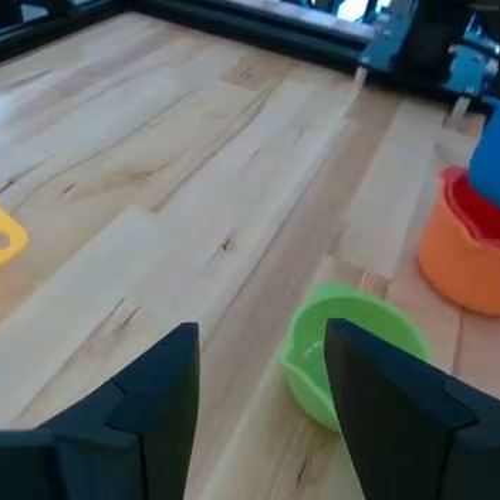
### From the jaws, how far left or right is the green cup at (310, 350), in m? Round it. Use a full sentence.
Lining my fingers up with the green cup at (310, 350) takes a sideways move of 0.04 meters right.

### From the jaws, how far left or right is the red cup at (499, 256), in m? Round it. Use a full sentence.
Lining my fingers up with the red cup at (499, 256) takes a sideways move of 0.14 meters right.

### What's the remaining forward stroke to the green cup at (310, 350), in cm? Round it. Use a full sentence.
Measured along the approach axis, the fingertips are short of the green cup at (310, 350) by 11 centimeters.

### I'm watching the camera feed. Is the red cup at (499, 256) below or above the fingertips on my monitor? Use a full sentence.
The red cup at (499, 256) appears above the fingertips in the shot.

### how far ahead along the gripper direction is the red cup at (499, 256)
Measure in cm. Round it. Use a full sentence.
The remaining forward travel before the fingers are even with the red cup at (499, 256) is 14 centimeters.

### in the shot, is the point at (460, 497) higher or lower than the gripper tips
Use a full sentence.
In the shot, the point at (460, 497) appears lower than the gripper tips.

